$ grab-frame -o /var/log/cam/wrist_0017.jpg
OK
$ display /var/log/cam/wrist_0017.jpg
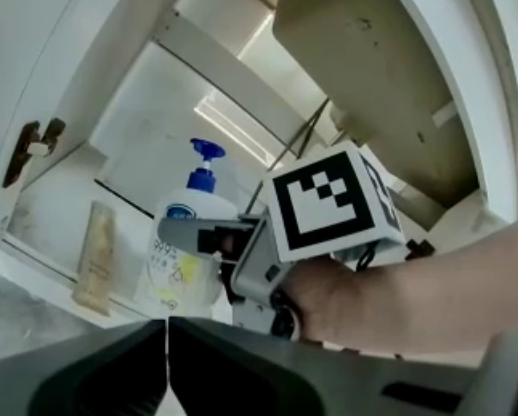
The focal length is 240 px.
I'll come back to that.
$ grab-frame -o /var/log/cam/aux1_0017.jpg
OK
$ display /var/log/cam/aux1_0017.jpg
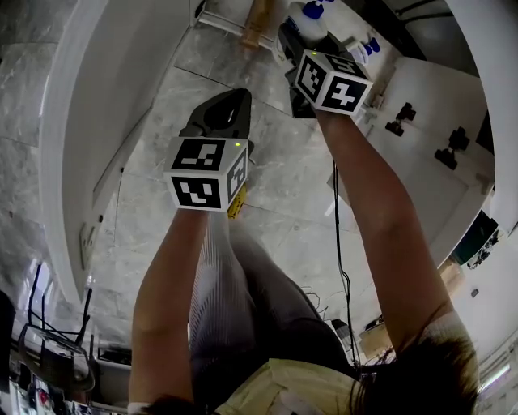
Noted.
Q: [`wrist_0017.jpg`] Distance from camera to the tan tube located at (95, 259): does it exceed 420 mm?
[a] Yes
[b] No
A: [b] No
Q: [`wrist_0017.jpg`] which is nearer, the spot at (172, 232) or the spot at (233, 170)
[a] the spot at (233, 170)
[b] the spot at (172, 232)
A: [b] the spot at (172, 232)
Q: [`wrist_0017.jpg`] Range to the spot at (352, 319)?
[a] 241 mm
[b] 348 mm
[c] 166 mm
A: [c] 166 mm
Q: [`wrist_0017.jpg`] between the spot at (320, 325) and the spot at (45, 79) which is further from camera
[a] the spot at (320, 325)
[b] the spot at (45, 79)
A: [a] the spot at (320, 325)
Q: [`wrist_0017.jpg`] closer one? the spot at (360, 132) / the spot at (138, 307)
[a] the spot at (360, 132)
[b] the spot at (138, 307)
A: [b] the spot at (138, 307)
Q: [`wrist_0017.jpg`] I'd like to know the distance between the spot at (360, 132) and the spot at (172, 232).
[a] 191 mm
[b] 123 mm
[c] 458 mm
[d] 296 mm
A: [c] 458 mm
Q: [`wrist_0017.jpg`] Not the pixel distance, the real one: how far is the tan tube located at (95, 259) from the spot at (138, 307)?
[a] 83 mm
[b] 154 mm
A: [a] 83 mm
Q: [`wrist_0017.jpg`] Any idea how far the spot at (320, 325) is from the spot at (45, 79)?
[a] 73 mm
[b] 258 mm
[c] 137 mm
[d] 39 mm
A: [b] 258 mm
